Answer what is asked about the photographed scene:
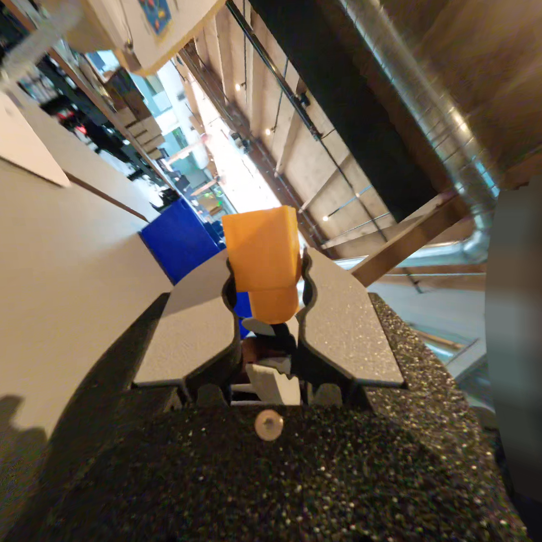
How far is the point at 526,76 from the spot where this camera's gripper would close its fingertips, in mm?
2533

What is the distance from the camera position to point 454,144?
1643 mm

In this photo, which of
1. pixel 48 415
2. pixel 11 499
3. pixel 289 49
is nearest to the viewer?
pixel 11 499

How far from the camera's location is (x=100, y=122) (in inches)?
64.81

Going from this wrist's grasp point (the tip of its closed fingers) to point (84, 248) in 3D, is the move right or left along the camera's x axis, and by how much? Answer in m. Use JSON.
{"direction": "left", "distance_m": 0.188}

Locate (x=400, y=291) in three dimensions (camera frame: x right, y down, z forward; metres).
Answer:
(2.326, 0.364, 4.096)

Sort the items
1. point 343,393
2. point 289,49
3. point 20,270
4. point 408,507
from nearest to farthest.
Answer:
point 408,507 → point 343,393 → point 20,270 → point 289,49

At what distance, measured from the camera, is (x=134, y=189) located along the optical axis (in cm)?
62.7

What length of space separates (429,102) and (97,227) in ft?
7.308

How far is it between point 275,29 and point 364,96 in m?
1.027

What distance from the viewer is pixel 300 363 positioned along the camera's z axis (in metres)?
0.079

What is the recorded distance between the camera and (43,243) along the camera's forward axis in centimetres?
18.3

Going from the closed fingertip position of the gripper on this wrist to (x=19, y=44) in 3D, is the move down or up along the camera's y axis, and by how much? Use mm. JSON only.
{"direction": "up", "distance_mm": 233}

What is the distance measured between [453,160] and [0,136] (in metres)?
2.285

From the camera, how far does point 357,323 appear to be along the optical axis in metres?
0.081

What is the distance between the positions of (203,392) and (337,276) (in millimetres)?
72

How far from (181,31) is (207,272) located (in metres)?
0.430

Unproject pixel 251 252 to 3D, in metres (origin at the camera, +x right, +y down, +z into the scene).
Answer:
(-0.009, -0.009, 0.108)

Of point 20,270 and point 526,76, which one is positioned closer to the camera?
point 20,270

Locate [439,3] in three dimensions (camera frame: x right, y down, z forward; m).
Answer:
(1.197, -1.899, 1.616)

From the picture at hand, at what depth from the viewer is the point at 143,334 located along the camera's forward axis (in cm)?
7.5

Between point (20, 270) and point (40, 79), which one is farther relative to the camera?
point (40, 79)

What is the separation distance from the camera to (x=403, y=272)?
14.278 feet

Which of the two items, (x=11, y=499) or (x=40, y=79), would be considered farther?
(x=40, y=79)

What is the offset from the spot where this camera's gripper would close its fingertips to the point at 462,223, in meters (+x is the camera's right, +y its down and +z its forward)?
(1.841, -0.448, 2.042)

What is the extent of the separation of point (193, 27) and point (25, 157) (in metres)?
0.305

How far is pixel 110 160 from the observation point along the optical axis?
12.137ft
